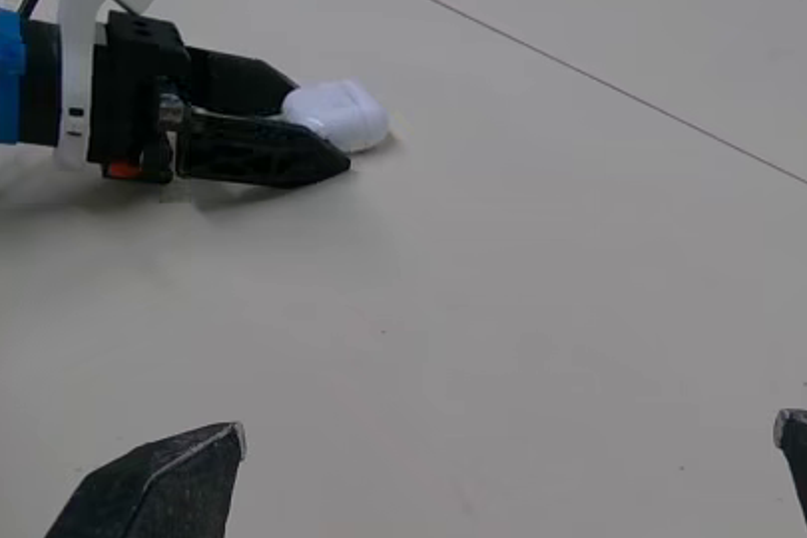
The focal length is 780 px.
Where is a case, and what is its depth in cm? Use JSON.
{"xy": [337, 114], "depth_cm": 35.1}
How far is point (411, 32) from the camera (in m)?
0.50
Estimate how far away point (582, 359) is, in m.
0.25
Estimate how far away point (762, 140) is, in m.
0.37
